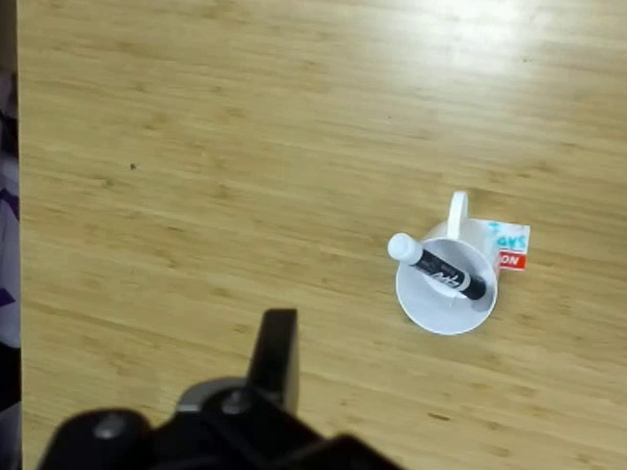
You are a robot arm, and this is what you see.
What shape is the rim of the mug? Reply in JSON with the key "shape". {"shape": "round"}
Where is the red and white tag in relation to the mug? The red and white tag is right beside the mug, partly hidden by it.
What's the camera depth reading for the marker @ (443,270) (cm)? 49.6 centimetres.
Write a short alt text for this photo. A robot gripper reaches over a wooden table where a white mug holds a marker.
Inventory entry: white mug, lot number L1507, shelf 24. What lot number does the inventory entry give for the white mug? The lot number given for the white mug is L1507.
